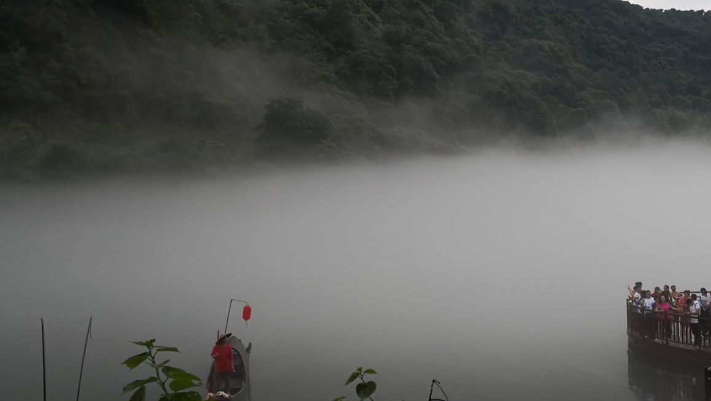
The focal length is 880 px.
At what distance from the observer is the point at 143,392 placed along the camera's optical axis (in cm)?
235

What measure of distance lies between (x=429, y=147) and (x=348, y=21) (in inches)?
552

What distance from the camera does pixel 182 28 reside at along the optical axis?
2491 inches

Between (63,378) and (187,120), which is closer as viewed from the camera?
(63,378)

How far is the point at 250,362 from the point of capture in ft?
80.0

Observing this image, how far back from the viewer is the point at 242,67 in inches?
2493

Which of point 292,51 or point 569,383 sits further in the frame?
point 292,51

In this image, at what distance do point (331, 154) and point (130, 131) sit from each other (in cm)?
1221

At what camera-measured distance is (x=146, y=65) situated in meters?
57.8

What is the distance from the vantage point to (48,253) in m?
43.6

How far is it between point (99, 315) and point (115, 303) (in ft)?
7.51

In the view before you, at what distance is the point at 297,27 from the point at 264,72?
7.33 meters

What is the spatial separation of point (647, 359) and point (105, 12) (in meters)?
47.7

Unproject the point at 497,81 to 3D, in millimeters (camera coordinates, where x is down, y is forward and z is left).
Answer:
(-9932, 72611, -11881)

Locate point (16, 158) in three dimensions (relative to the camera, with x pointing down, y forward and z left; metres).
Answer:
(-2.18, 46.24, 17.35)

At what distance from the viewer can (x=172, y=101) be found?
56.3 meters

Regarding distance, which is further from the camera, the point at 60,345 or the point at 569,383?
the point at 60,345

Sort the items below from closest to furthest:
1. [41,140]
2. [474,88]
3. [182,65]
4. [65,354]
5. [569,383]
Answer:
[569,383], [65,354], [41,140], [182,65], [474,88]

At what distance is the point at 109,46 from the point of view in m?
56.3

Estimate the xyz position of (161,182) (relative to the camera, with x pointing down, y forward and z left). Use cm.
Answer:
(-102, 4977, 1078)

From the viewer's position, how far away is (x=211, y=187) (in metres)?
50.4

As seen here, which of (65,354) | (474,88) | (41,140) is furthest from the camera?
(474,88)

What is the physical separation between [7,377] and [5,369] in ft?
4.34
